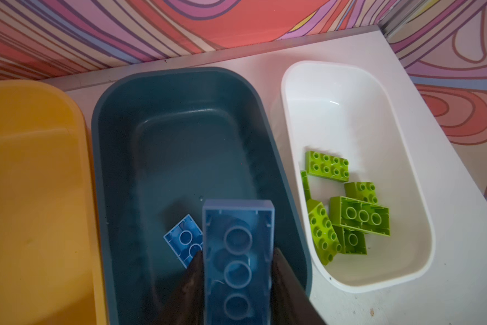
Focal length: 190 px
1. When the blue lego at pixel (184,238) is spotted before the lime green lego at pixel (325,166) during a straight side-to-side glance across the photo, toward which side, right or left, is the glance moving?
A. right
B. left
A
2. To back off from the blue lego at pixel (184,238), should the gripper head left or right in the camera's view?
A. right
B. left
A
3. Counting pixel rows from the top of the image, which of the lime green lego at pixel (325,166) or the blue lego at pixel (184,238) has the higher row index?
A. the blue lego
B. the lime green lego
A
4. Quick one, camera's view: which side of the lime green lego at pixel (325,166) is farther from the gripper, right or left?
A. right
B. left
A
